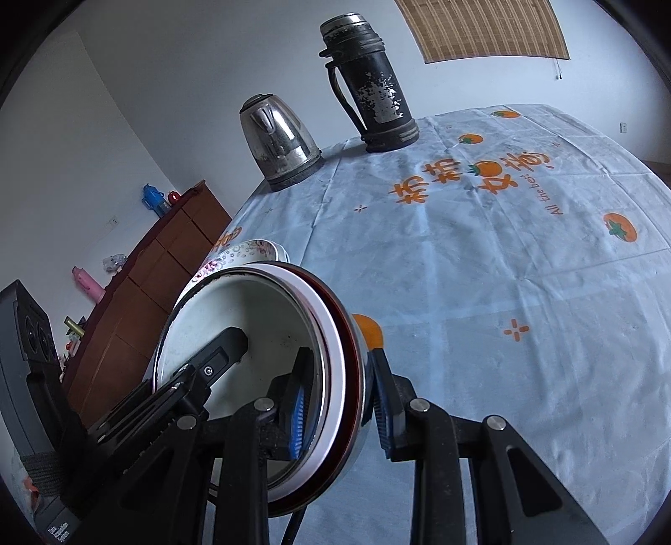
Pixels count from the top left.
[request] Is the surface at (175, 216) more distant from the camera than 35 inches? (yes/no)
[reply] Yes.
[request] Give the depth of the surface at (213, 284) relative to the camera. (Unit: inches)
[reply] 5 inches.
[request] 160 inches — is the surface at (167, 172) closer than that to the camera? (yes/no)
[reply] Yes.
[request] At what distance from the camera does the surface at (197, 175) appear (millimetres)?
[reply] 2086 millimetres.
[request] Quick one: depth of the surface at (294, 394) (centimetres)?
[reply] 8 centimetres.
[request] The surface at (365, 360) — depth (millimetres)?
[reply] 95 millimetres.
